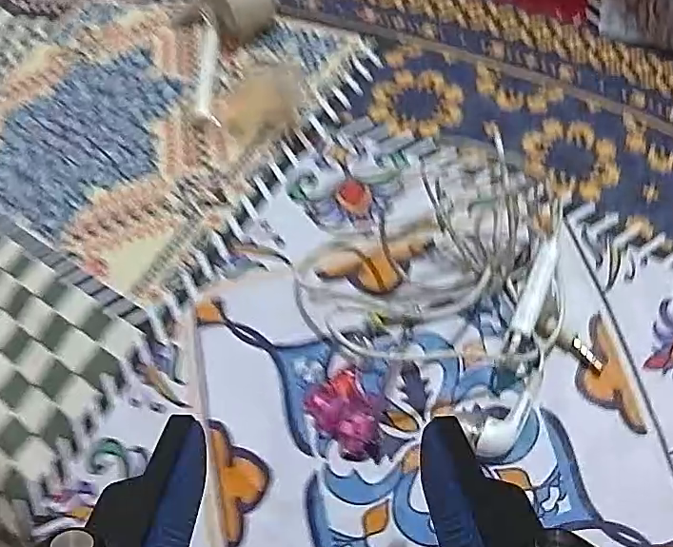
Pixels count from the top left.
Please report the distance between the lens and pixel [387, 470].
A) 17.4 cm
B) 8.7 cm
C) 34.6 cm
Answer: A) 17.4 cm
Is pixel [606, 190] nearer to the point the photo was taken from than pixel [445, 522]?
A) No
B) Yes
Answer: A) No
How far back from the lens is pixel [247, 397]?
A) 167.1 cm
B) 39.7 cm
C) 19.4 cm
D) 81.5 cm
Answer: C) 19.4 cm
